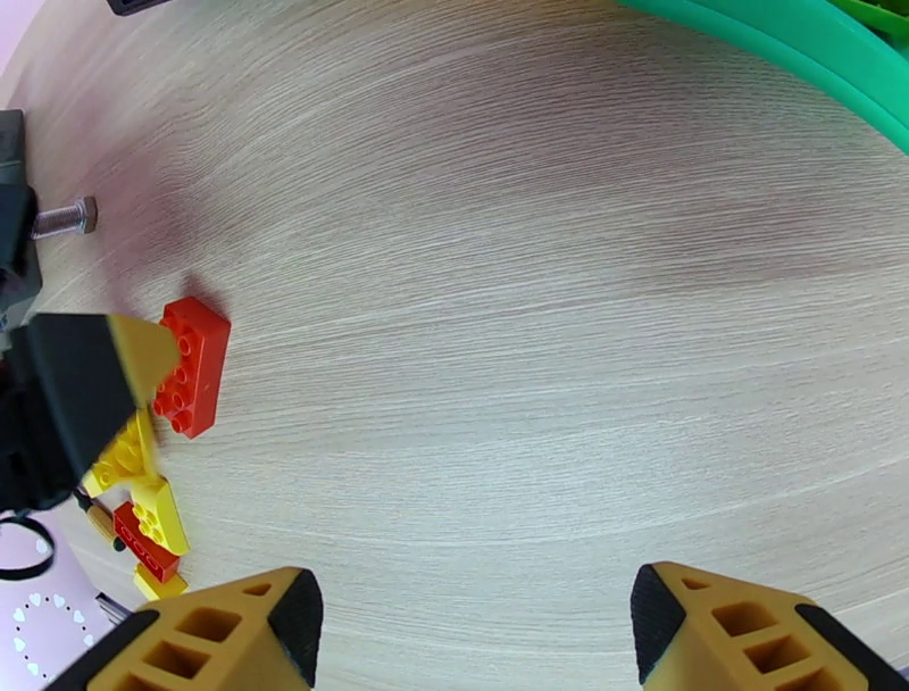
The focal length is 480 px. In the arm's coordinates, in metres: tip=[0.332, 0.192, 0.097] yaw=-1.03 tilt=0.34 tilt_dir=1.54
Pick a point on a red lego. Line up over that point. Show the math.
Red lego: at (188, 397)
Spot straight below the gripper: (545, 422)
Error right in the image ≈ -0.163 m
Error up in the image ≈ -0.001 m
Image right, in the arm's axes = (cos(yaw), sin(yaw)) = (cos(-1.03), sin(-1.03)) = (0.515, -0.857)
Image up, in the arm's axes = (-sin(yaw), cos(yaw)) = (0.857, 0.515)
Move = error right × image right + error up × image up = -0.163 × (0.515, -0.857) + (-0.001) × (0.857, 0.515) = (-0.085, 0.139) m
New position = tip + move = (0.332, 0.192) + (-0.085, 0.139) = (0.247, 0.331) m
Length of the move = √((-0.085)² + 0.139²) = 0.163 m
Lined up before moving (within 0.02 m)? 0.163 ≥ 0.02, so no
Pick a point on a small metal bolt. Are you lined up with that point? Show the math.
Small metal bolt: at (80, 217)
Spot straight below the gripper: (545, 422)
Error right in the image ≈ -0.275 m
Error up in the image ≈ 0.098 m
Image right, in the arm's axes = (cos(yaw), sin(yaw)) = (cos(-1.03), sin(-1.03)) = (0.515, -0.857)
Image up, in the arm's axes = (-sin(yaw), cos(yaw)) = (0.857, 0.515)
Move = error right × image right + error up × image up = -0.275 × (0.515, -0.857) + 0.098 × (0.857, 0.515) = (-0.058, 0.286) m
New position = tip + move = (0.332, 0.192) + (-0.058, 0.286) = (0.274, 0.478) m
Length of the move = √((-0.058)² + 0.286²) = 0.292 m
Lined up (within 0.02 m)? 0.292 ≥ 0.02, so no
